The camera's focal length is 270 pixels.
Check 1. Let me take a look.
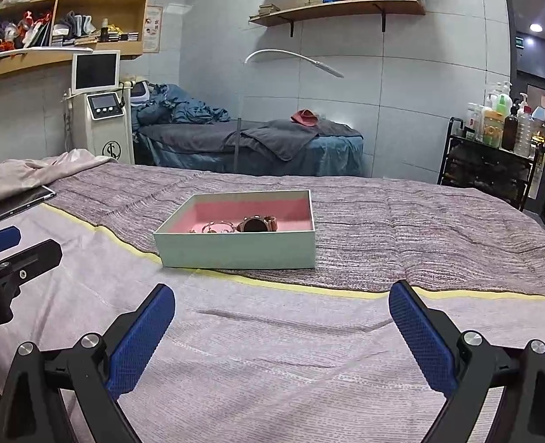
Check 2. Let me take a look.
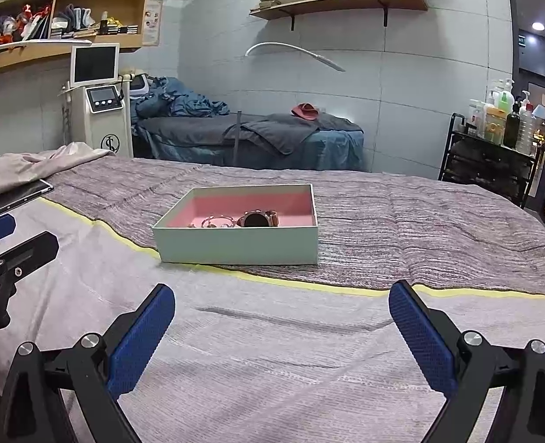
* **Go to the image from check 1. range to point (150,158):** 176.5 cm
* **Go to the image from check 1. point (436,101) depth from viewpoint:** 110.4 cm
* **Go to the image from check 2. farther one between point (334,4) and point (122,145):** point (122,145)
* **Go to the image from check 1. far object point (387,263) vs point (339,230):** point (339,230)
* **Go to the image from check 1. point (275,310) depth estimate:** 24.6 cm
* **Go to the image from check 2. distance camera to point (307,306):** 23.8 cm
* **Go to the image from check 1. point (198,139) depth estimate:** 137.4 cm
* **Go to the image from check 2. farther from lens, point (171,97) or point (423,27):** point (171,97)
